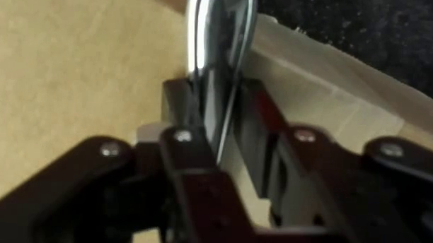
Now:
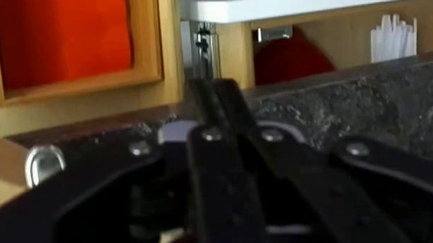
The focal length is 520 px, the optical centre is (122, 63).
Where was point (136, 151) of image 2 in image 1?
on the gripper
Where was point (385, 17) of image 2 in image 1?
out of view
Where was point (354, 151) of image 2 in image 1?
on the gripper
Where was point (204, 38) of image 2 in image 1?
out of view
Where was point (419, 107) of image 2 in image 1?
out of view
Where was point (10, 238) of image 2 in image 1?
on the gripper
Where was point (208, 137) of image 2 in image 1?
on the gripper
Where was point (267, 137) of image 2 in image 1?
on the gripper
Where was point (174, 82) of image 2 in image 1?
out of view
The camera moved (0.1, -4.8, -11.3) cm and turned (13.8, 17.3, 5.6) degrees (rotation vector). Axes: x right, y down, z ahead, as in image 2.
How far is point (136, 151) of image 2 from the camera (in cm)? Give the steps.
Same point in image 1: it moves with the camera, so can't triangulate
Depth by eye ~ 12.1 cm
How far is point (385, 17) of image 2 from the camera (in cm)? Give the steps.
Same point in image 1: out of view, so can't triangulate
Depth by eye ~ 65.6 cm
